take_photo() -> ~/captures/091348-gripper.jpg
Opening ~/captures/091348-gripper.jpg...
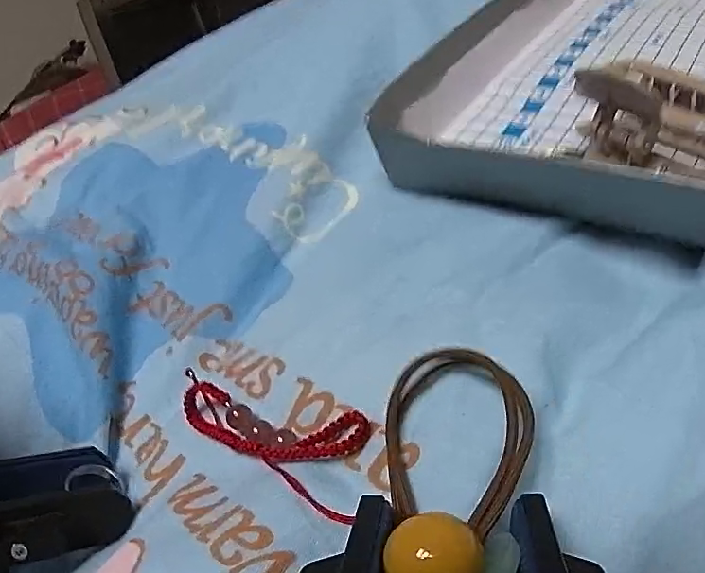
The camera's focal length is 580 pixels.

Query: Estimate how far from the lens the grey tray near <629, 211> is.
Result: approx. 16.6 centimetres
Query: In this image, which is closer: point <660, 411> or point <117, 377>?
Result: point <660, 411>
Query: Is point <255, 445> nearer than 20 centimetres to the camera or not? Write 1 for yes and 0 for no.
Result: 1
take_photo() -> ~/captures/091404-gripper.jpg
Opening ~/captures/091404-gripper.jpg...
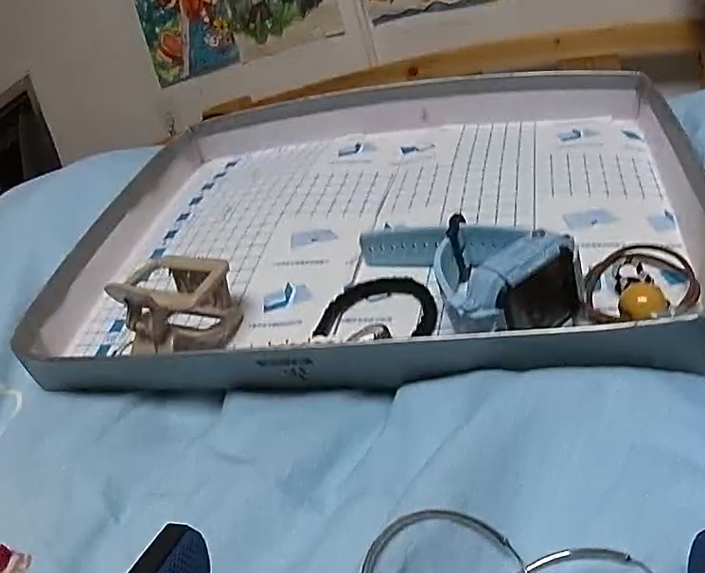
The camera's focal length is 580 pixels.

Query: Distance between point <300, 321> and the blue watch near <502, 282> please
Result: approx. 10.9 centimetres
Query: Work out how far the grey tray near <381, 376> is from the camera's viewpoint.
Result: approx. 20.8 centimetres
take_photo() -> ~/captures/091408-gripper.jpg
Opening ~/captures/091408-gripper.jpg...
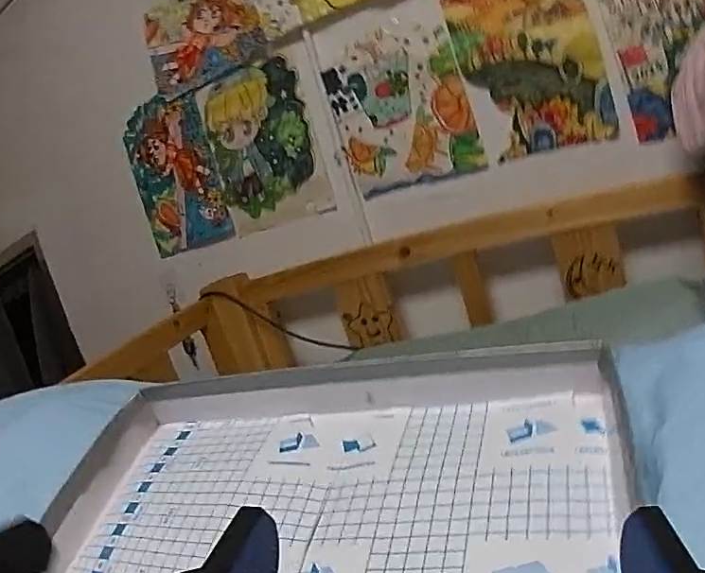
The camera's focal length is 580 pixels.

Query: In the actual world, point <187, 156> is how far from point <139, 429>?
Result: approx. 98.2 centimetres
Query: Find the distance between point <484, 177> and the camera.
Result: approx. 106.0 centimetres
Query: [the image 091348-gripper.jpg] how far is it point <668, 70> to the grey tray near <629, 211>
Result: approx. 6.7 centimetres
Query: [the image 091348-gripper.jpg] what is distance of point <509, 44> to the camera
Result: approx. 29.1 centimetres
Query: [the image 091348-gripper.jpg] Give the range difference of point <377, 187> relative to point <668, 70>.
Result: approx. 7.1 centimetres
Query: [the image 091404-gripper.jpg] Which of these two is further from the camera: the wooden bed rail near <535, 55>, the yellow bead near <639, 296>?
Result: the wooden bed rail
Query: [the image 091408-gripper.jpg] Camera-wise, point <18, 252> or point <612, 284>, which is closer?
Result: point <612, 284>
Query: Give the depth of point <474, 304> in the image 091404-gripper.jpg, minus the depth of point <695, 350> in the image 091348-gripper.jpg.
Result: 6.4 centimetres
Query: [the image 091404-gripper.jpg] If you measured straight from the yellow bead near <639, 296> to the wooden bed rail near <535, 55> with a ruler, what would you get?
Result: approx. 93.9 centimetres
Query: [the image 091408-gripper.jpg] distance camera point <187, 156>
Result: approx. 129.2 centimetres
